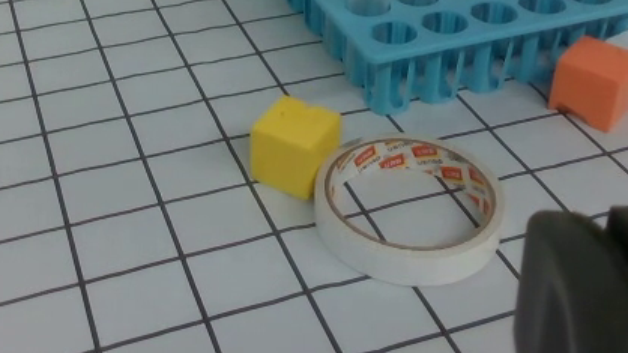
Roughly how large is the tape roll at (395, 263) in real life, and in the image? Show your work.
True span ~ 8.7 cm
Opposite edges: (316, 195), (498, 226)
Apparent span = sqrt((498 - 316)**2 + (226 - 195)**2) = 185 px
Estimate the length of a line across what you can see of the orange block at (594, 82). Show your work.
True span ~ 4.5 cm
Opposite edges: (583, 117), (607, 43)
Apparent span = sqrt((607 - 583)**2 + (117 - 43)**2) = 78 px
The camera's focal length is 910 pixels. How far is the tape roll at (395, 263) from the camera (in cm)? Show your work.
Distance = focal length * true span / apparent span = 910 * 8.7 / 185 = 42.8 cm
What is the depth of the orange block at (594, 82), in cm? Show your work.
Distance = focal length * true span / apparent span = 910 * 4.5 / 78 = 52.5 cm
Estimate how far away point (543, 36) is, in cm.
54.4
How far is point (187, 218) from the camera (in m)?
0.461
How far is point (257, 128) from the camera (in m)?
0.467
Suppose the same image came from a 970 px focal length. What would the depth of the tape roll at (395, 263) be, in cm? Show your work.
Distance = focal length * true span / apparent span = 970 * 8.7 / 185 = 45.6 cm
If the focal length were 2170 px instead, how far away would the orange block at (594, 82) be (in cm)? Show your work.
Distance = focal length * true span / apparent span = 2170 * 4.5 / 78 = 125.2 cm
